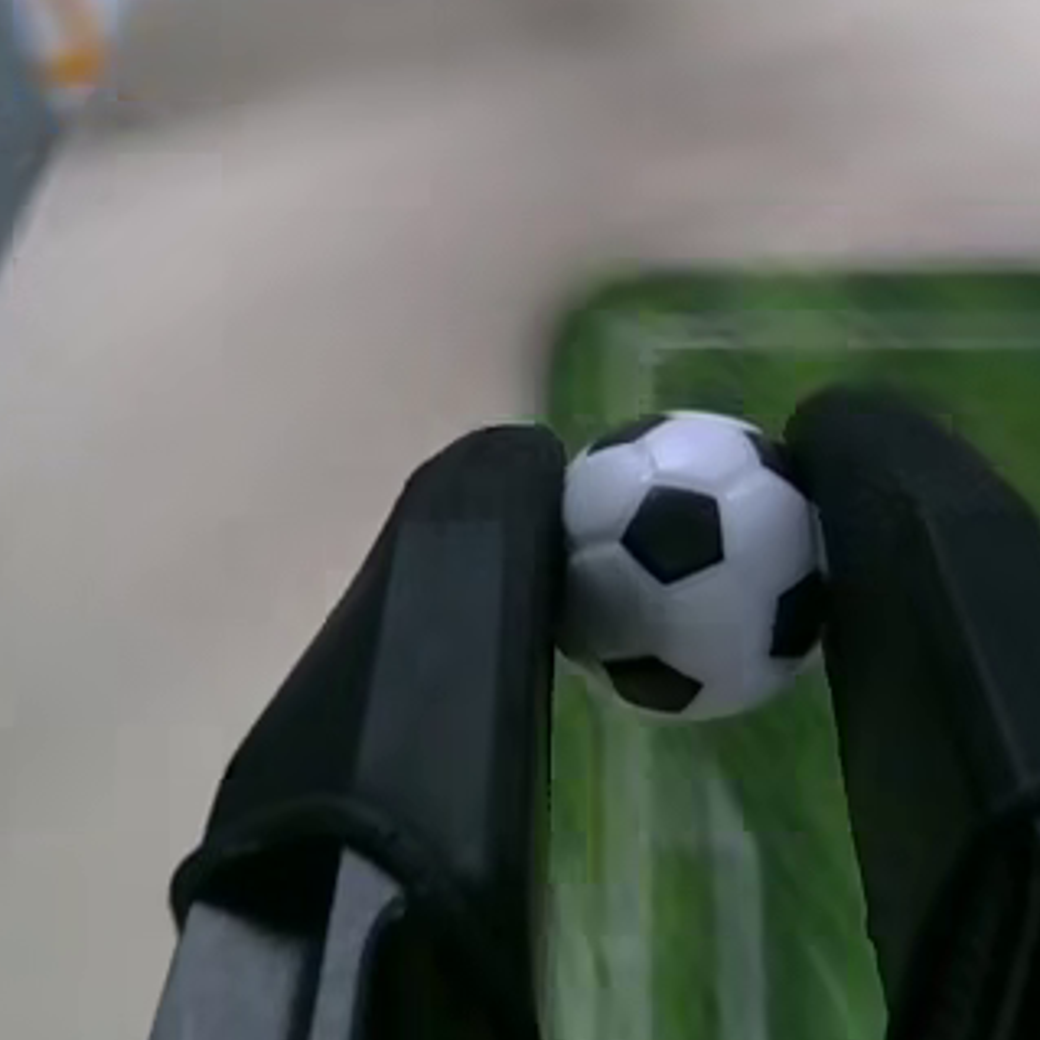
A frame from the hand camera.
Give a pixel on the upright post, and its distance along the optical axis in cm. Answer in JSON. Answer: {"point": null, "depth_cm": null}
Locate the soccer ball with one point. Answer in JSON. Answer: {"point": [692, 555]}
